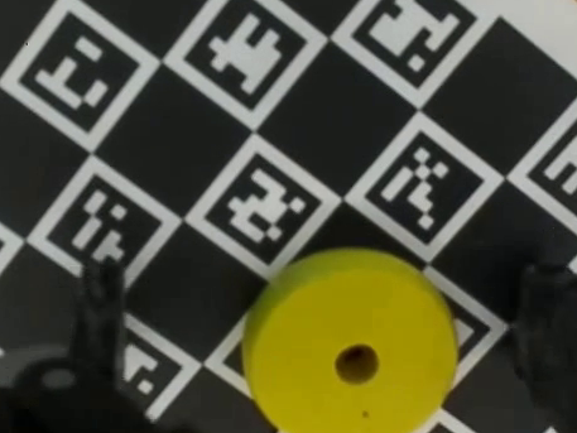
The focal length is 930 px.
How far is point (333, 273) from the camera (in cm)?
15.6
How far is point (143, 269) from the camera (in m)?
0.17
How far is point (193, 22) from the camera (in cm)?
15.4
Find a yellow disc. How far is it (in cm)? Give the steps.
Location: (349, 349)
Edge pixels: (243, 350), (456, 350)
Size in the image = 456 - 243 = 213 px
Physical size ≈ 3.7 cm
Depth = focal length · physical size / size in the image = 930 · 3.7 / 213 = 16.2 cm
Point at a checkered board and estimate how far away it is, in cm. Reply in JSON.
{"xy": [96, 20], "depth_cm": 15.4}
